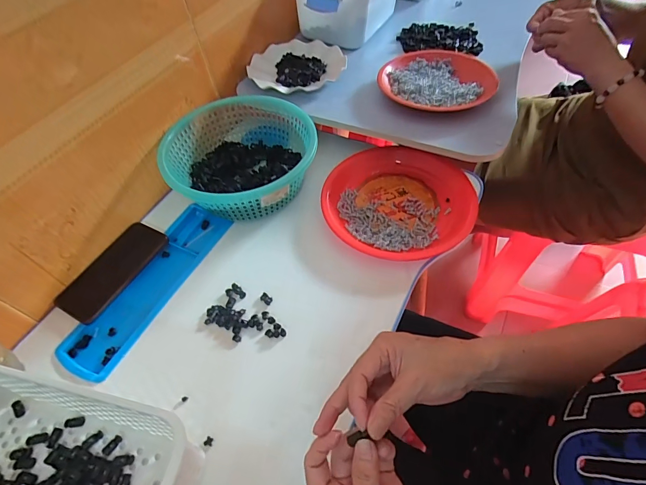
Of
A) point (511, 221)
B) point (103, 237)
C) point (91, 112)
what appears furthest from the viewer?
point (511, 221)

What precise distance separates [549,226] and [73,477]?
2.843 ft

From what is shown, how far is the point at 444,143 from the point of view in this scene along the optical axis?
0.567m

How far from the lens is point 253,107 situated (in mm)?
670

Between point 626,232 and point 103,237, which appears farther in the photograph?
point 626,232

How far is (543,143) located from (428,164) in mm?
358

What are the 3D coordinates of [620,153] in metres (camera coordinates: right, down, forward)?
(0.516, -0.155, 0.634)

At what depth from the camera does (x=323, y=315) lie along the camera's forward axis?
1.594ft

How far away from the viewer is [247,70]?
29.01 inches

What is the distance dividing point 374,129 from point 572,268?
110.5 cm

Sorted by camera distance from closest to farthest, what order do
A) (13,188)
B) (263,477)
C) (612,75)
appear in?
(263,477), (13,188), (612,75)

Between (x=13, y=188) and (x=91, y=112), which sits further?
(x=91, y=112)

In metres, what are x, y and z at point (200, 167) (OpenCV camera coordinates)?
(-0.215, -0.132, 0.642)

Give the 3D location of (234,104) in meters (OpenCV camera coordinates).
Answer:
(-0.159, -0.250, 0.660)

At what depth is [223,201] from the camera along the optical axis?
1.690 ft

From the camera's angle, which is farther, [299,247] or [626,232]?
[626,232]

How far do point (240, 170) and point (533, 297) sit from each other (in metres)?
0.855

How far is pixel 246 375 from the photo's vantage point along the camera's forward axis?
0.446m

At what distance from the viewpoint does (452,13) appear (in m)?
1.003

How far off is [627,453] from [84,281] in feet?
2.092

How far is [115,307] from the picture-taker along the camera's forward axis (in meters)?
0.538

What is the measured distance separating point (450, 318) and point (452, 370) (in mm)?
1072

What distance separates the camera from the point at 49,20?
1.399 ft
